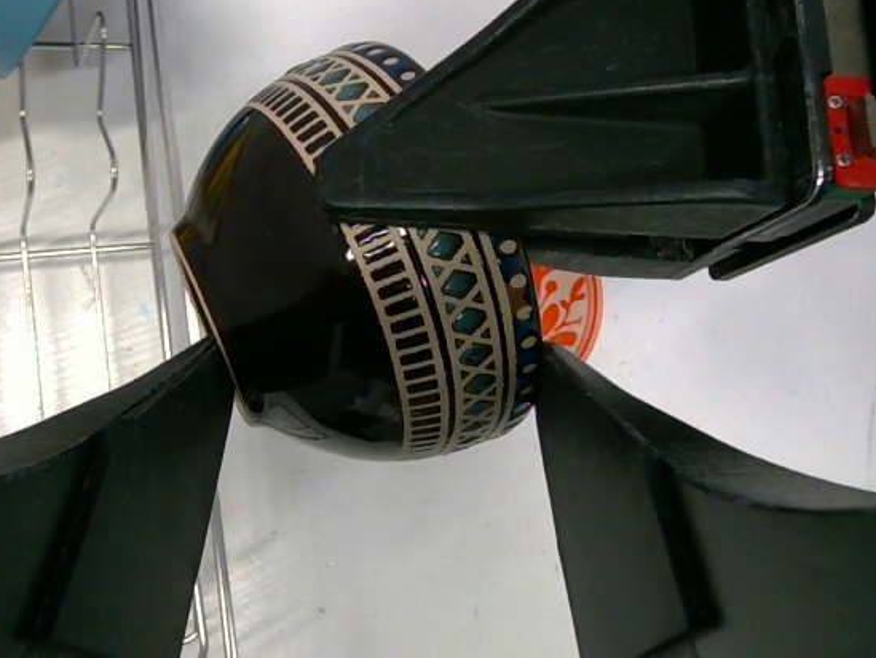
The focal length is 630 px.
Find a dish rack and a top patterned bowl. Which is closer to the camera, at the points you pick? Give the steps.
Dish rack: at (43, 294), depth ≈ 32.1 cm
Top patterned bowl: at (377, 342), depth ≈ 12.4 cm
Comparison: 12.4 < 32.1
Answer: top patterned bowl
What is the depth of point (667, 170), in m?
0.121
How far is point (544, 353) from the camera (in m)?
0.137
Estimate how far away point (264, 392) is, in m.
0.136
